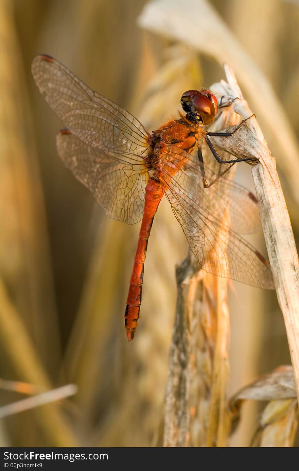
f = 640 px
Input: How far is the dried plant stem @ (179,369) away from the red dragonfly @ (154,175)? Measure in centimeters. No need to be exact.
Output: 3 cm
Input: How far is the spot at (22,341) away from the spot at (197,130)? Measure in centimeters. No need to be exact.
Output: 4 cm
Input: How far is the spot at (293,28) away from the spot at (91,230)? Measure in centimeters. No need to be exact.
Output: 6 cm
